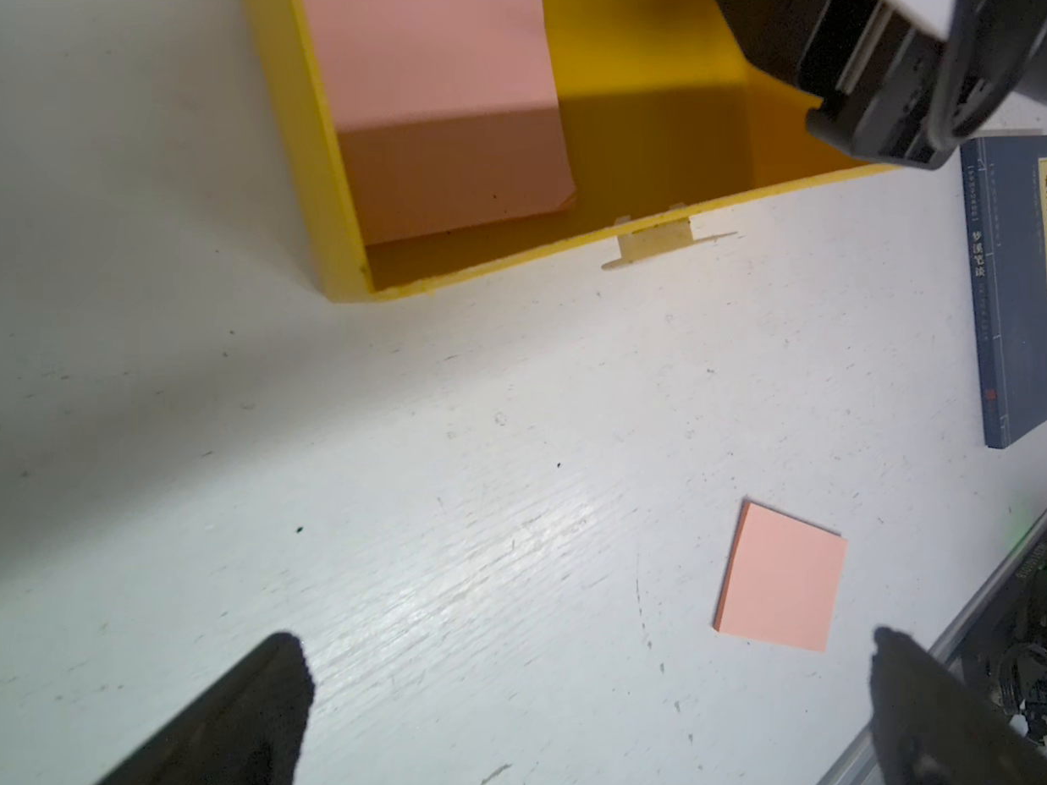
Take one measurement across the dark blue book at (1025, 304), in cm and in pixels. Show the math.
Physical size ≈ 18.7 cm
Endpoints: (1011, 134), (1036, 427)
Size in pixels = √((1036 - 1011)² + (427 - 134)²) = 294 px
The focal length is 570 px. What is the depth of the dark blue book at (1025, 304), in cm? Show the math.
Distance = focal length · physical size / size in pixels = 570 · 18.7 / 294 = 36.3 cm
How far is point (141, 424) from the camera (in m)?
0.14
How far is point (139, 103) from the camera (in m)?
0.14
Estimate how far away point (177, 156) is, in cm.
13.9
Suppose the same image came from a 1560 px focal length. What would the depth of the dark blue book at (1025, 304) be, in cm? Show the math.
Distance = focal length · physical size / size in pixels = 1560 · 18.7 / 294 = 99.2 cm
